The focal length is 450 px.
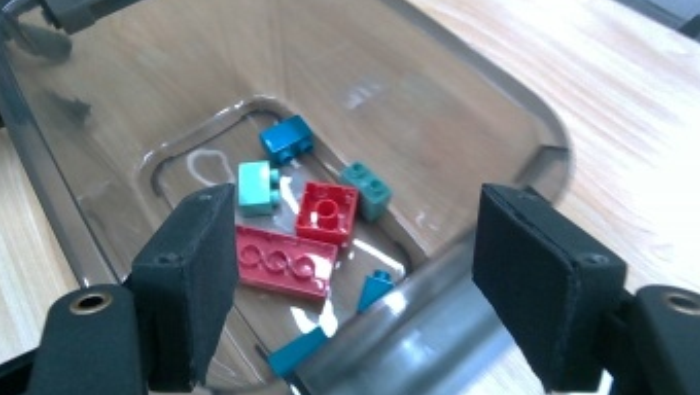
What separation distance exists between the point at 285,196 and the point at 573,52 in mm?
262

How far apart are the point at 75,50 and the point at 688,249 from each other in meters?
0.373

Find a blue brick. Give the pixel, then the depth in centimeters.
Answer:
[287,136], 29.4 centimeters

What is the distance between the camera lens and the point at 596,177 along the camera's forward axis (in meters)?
0.306

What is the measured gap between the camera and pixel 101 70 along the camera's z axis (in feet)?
0.832

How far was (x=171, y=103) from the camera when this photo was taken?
11.90 inches

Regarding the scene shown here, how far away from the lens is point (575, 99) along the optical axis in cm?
34.2

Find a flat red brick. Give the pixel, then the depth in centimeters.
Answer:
(285,262), 25.5 centimeters

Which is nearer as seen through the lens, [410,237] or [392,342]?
[392,342]

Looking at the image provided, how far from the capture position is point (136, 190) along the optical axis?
29.5 cm

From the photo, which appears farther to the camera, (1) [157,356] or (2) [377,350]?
(2) [377,350]

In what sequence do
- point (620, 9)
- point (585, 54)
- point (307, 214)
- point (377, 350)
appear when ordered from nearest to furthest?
point (377, 350), point (307, 214), point (585, 54), point (620, 9)

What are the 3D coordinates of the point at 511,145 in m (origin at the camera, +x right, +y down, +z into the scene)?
(0.063, -0.021, 0.179)

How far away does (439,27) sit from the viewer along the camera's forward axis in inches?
7.55

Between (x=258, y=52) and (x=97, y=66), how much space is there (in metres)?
0.105

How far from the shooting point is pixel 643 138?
324mm

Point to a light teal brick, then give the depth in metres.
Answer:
(256, 188), 0.273 metres

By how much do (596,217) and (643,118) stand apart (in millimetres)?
99

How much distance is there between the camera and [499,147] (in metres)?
0.187

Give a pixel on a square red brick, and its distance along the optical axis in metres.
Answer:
(328,212), 0.268 metres

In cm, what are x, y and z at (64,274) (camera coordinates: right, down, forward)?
(-17.6, 4.8, 26.4)
